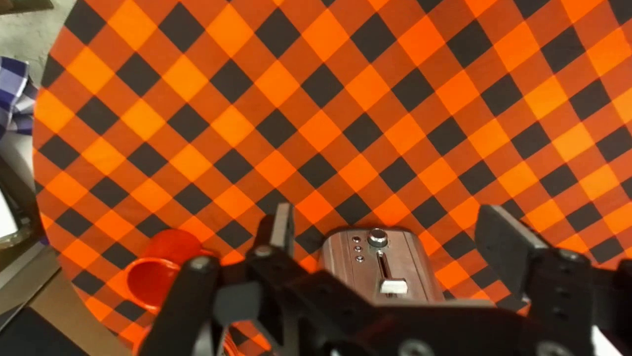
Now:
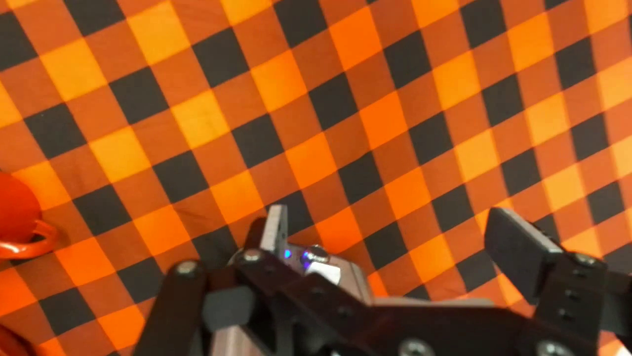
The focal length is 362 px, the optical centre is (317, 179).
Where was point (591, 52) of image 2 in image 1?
[575, 32]
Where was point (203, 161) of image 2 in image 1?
[286, 194]
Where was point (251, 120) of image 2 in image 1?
[310, 161]
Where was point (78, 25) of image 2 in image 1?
[185, 135]
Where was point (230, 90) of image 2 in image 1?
[290, 146]
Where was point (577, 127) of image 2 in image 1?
[573, 95]
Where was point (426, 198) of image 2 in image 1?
[451, 179]
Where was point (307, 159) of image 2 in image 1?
[355, 175]
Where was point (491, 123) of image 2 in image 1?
[493, 113]
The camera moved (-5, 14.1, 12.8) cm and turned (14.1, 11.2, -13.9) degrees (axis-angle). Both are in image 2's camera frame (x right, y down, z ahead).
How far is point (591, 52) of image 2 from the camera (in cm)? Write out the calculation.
Same point in image 1: (575, 32)
Lens distortion: small
Corrected for the turn = (575, 32) rotated by (-14.1, -11.2, 13.9) degrees = (485, 185)
Disparity in y = 185 − 52 = 133 px
Pixels from centre = 185 − 179 = 6 px
Depth = (focal length × move down − pixels from centre × move ahead) ÷ disparity = (362 × 14.1 − 6 × 12.8) ÷ 133 = (5104.2 − 76.8) ÷ 133 = 5027.4 ÷ 133 = 37.8 cm
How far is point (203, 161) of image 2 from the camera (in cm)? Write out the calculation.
Same point in image 1: (286, 194)
Lens distortion: small
Corrected for the turn = (286, 194) rotated by (-14.1, -11.2, 13.9) degrees = (196, 270)
Disparity in y = 270 − 161 = 109 px
Pixels from centre = 270 − 179 = 91 px
Depth = (focal length × move down − pixels from centre × move ahead) ÷ disparity = (362 × 14.1 − 91 × 12.8) ÷ 109 = (5104.2 − 1164.8) ÷ 109 = 3939.4 ÷ 109 = 36.1 cm
